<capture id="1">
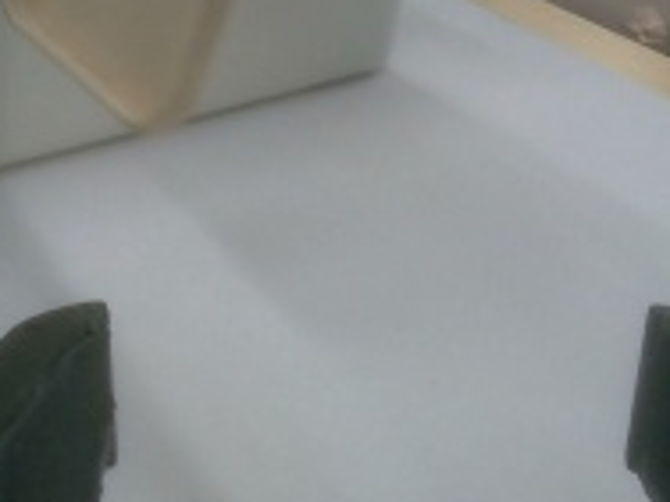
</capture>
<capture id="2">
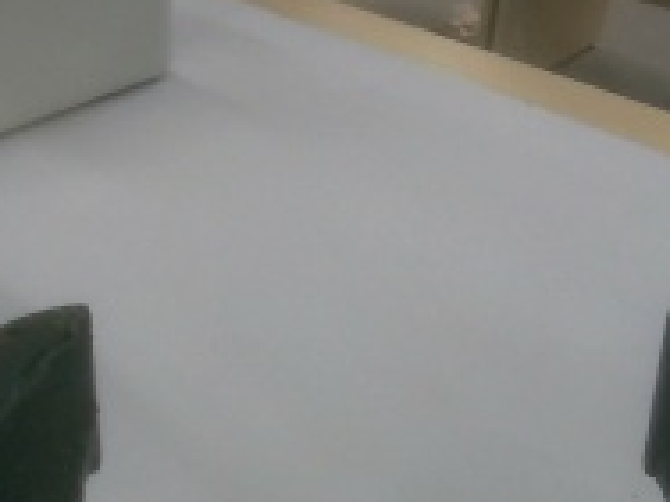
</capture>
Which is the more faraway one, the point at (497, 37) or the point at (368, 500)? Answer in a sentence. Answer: The point at (497, 37) sits farther back.
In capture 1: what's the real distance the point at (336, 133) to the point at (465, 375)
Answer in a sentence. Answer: My estimate is 0.165 m.
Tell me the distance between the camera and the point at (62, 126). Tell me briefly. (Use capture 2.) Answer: Depth: 0.411 m.
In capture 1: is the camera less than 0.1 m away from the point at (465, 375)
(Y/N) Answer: N.
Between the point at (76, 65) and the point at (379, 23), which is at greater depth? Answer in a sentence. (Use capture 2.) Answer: I'd go with the point at (379, 23).
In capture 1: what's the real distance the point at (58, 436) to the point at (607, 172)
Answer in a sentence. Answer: That's roughly 0.350 m.
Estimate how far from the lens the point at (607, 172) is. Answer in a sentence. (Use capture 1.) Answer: I'd estimate 0.384 m.
